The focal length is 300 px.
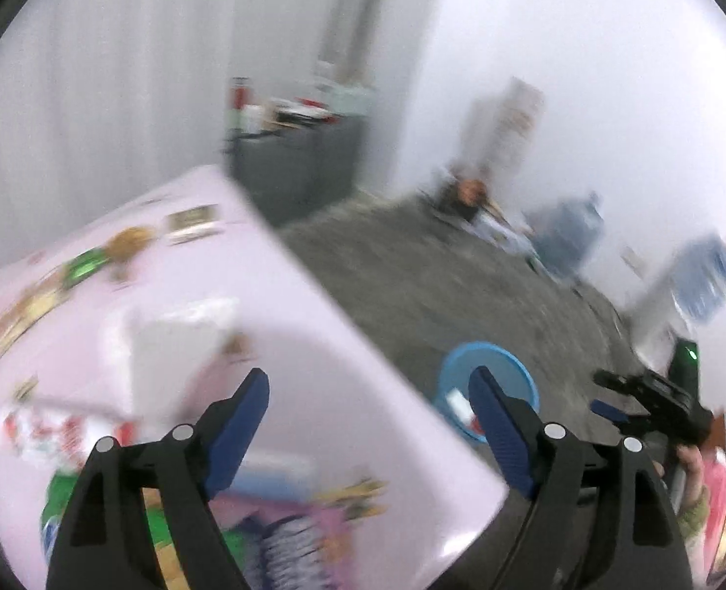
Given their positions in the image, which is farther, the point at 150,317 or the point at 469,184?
the point at 469,184

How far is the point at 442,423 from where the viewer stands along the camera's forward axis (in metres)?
0.282

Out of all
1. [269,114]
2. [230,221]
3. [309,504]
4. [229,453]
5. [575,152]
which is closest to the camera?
[229,453]

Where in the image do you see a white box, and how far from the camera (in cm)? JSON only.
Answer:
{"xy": [177, 345], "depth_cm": 28.4}

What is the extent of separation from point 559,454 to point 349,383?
249mm

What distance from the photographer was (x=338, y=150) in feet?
3.745

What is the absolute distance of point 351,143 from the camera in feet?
3.849

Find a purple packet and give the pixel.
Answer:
[295,556]

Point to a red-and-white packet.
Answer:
(49,429)

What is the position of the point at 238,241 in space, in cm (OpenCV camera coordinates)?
(-18.2, -7.7, 41.3)

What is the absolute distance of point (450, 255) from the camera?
1.265 meters

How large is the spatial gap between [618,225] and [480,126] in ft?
3.008

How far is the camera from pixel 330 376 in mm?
298

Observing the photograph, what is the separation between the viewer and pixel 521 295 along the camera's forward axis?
117.9cm

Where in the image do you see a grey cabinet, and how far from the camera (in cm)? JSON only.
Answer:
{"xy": [299, 153], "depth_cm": 100.7}

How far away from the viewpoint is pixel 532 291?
3.974 feet

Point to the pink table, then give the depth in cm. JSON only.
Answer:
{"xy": [319, 365], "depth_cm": 30.4}

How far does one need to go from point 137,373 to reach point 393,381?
0.279 m

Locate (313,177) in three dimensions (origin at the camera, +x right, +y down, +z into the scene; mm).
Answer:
(-202, -472, 1145)

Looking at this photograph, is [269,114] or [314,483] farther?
[269,114]

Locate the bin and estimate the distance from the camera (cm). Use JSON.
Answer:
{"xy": [510, 362], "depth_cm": 68.0}

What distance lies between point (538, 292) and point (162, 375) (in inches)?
54.86

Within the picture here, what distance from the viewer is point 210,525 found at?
1.66 inches
